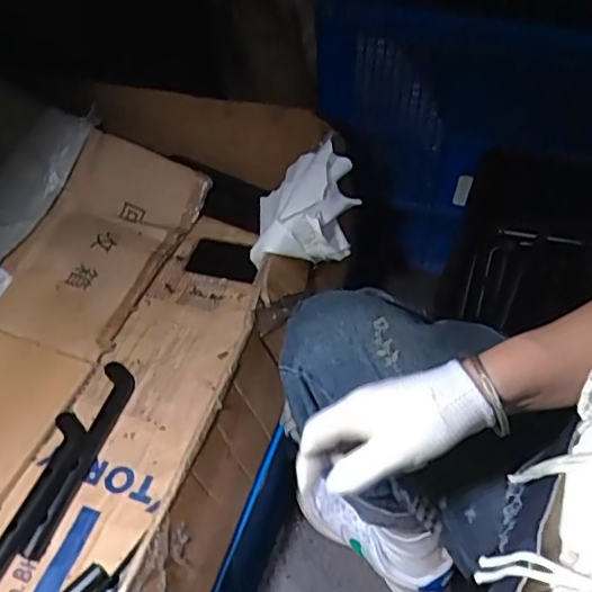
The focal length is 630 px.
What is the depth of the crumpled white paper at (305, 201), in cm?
78.2
